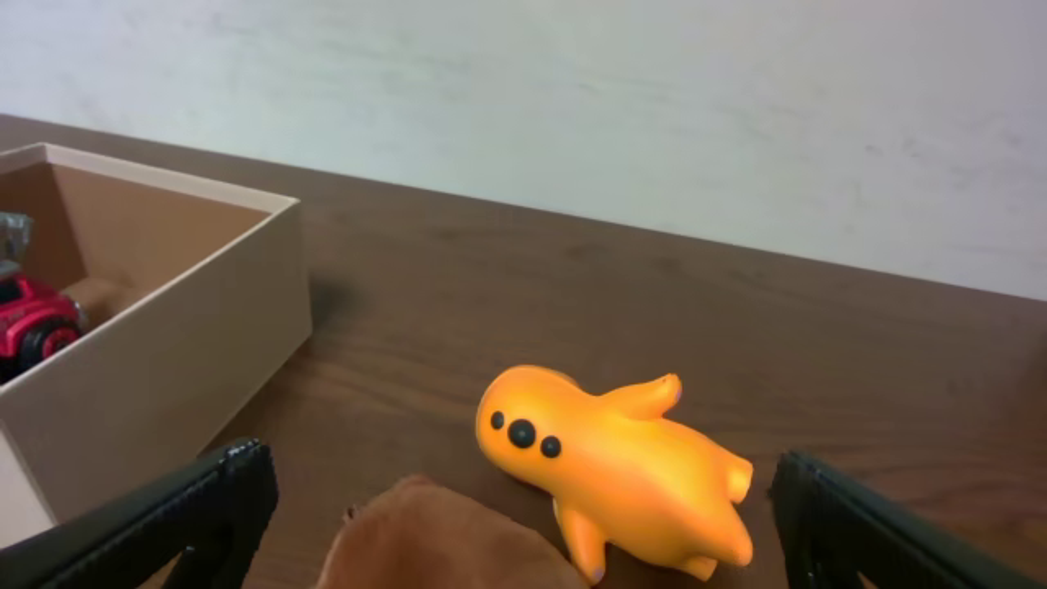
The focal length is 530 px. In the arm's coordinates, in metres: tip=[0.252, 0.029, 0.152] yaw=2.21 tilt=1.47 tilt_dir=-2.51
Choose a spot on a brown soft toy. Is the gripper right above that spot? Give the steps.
Brown soft toy: at (427, 540)
Going straight down, the gripper lands: below the picture
Error right in the picture ≈ -0.026 m
Error up in the picture ≈ 0.057 m
Picture right, in the arm's axes = (cos(yaw), sin(yaw)) = (cos(2.21), sin(2.21)) = (-0.597, 0.803)
Picture up, in the arm's axes = (-sin(yaw), cos(yaw)) = (-0.803, -0.597)
Move = error right × picture right + error up × picture up = -0.026 × (-0.597, 0.803) + 0.057 × (-0.803, -0.597) = (-0.030, -0.055) m
Target = tip + move = (0.252, 0.029) + (-0.030, -0.055) = (0.222, -0.026) m
Length of the move = √((-0.030)² + (-0.055)²) = 0.063 m
Lined up (within 0.02 m)? 0.063 ≥ 0.02, so no
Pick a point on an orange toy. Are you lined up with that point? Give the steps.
Orange toy: at (645, 483)
Going straight down, the gripper lands: below the picture
Error right in the picture ≈ 0.064 m
Error up in the picture ≈ 0.097 m
Picture right, in the arm's axes = (cos(yaw), sin(yaw)) = (cos(2.21), sin(2.21)) = (-0.597, 0.803)
Picture up, in the arm's axes = (-sin(yaw), cos(yaw)) = (-0.803, -0.597)
Move = error right × picture right + error up × picture up = 0.064 × (-0.597, 0.803) + 0.097 × (-0.803, -0.597) = (-0.116, -0.007) m
Target = tip + move = (0.252, 0.029) + (-0.116, -0.007) = (0.136, 0.022) m
Length of the move = √((-0.116)² + (-0.007)²) = 0.116 m
Lined up (within 0.02 m)? 0.116 ≥ 0.02, so no
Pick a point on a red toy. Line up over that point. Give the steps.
Red toy: at (41, 316)
Going straight down, the gripper lands: below the picture
Error right in the picture ≈ -0.268 m
Error up in the picture ≈ 0.186 m
Picture right, in the arm's axes = (cos(yaw), sin(yaw)) = (cos(2.21), sin(2.21)) = (-0.597, 0.803)
Picture up, in the arm's axes = (-sin(yaw), cos(yaw)) = (-0.803, -0.597)
Move = error right × picture right + error up × picture up = -0.268 × (-0.597, 0.803) + 0.186 × (-0.803, -0.597) = (0.011, -0.326) m
Target = tip + move = (0.252, 0.029) + (0.011, -0.326) = (0.263, -0.297) m
Length of the move = √(0.011² + (-0.326)²) = 0.326 m
Lined up before the move (within 0.02 m)? 0.326 ≥ 0.02, so no
